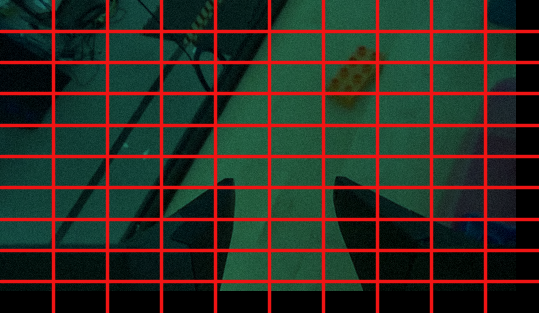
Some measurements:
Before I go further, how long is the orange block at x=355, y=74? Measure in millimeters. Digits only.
67
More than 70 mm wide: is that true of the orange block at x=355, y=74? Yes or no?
No.
